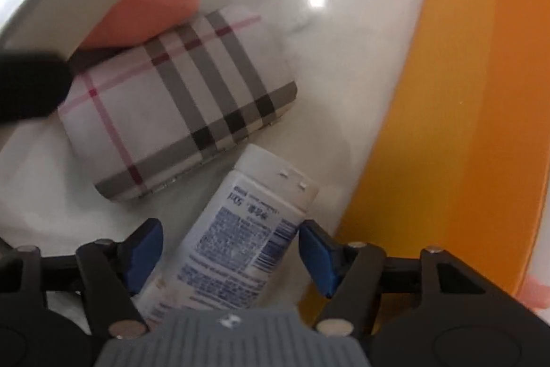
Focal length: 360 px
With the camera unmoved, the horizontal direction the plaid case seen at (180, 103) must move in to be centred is right.
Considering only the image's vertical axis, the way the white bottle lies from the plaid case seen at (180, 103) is down.
